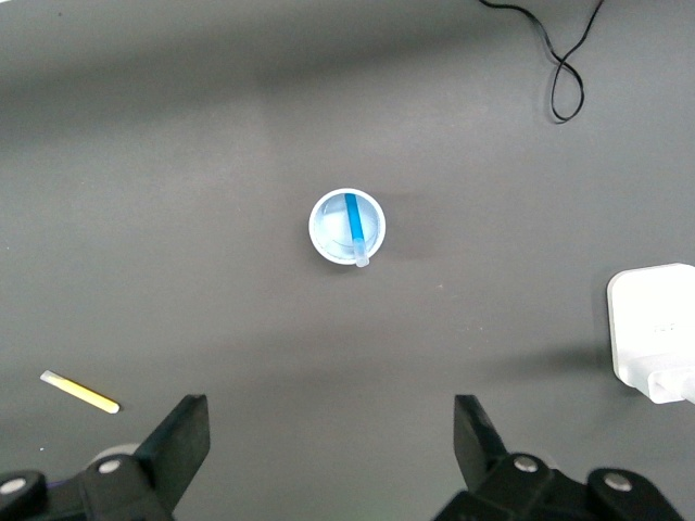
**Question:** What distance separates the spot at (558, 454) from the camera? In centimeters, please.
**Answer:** 63.5

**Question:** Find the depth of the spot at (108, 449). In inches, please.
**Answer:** 27.5

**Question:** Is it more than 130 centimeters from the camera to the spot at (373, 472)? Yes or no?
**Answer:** no

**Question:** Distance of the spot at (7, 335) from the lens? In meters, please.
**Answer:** 0.676

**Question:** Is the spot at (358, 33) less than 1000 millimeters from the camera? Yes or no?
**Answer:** yes

